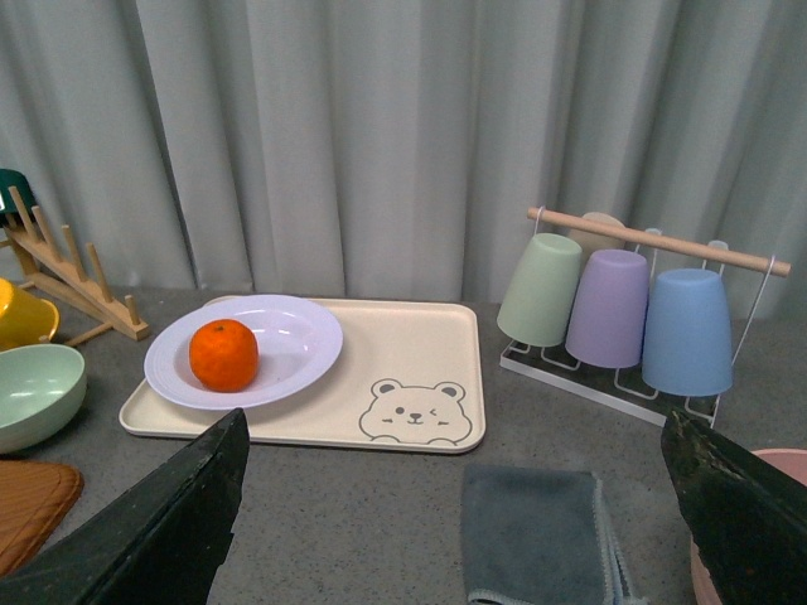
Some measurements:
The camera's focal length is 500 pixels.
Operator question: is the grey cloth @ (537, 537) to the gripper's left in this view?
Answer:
Nope
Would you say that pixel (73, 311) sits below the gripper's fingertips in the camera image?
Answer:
Nope.
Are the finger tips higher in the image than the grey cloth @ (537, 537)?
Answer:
Yep.
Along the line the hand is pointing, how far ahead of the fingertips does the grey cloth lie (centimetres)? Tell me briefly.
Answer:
17.8 cm forward.
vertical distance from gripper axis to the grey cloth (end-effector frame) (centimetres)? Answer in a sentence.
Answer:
Jog 28.7 cm down.
